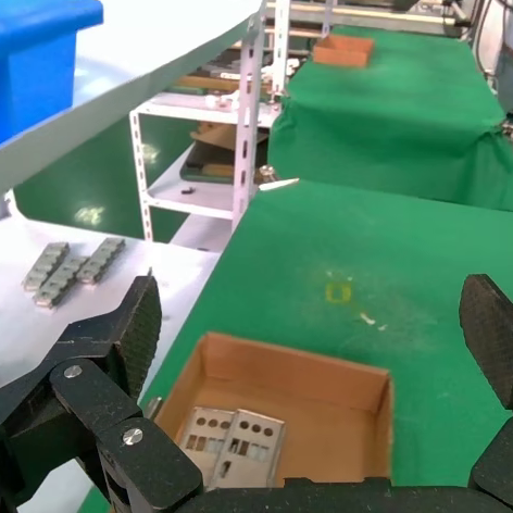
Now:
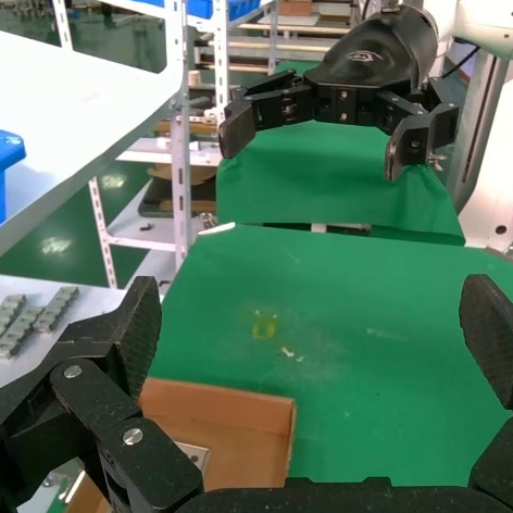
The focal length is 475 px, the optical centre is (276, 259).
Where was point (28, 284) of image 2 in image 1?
[72, 233]
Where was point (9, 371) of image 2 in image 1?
[49, 322]
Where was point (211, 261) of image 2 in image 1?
[274, 216]
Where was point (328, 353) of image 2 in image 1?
[415, 323]
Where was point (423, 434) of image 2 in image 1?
out of view
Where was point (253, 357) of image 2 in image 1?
[329, 321]
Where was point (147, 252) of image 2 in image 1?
[187, 216]
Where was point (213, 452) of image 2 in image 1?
[289, 425]
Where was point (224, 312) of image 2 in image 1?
[292, 270]
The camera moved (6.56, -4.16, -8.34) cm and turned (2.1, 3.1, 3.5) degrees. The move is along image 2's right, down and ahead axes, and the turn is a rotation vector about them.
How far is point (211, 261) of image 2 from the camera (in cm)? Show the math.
In image 1: (274, 216)
Lens distortion: small
Corrected for the turn = (274, 216) rotated by (-2.1, -3.1, -3.5) degrees = (246, 234)
Disparity in x = 246 - 211 = 35 px
Pixels from centre = 246 - 276 = -30 px
Depth = (focal length * move right - pixels from centre * move ahead) / disparity = (475 * 6.56 - (-30) * (-8.34)) / 35 = (3116 - 250.2) / 35 = 2865.8 / 35 = 81.9 cm
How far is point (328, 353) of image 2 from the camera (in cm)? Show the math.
In image 1: (415, 323)
Lens distortion: small
Corrected for the turn = (415, 323) rotated by (-2.1, -3.1, -3.5) degrees = (392, 332)
Disparity in x = 392 - 328 = 64 px
Pixels from centre = 392 - 276 = 116 px
Depth = (focal length * move right - pixels from centre * move ahead) / disparity = (475 * 6.56 - 116 * (-8.34)) / 64 = (3116 - (-967.44)) / 64 = 4083.44 / 64 = 63.8 cm
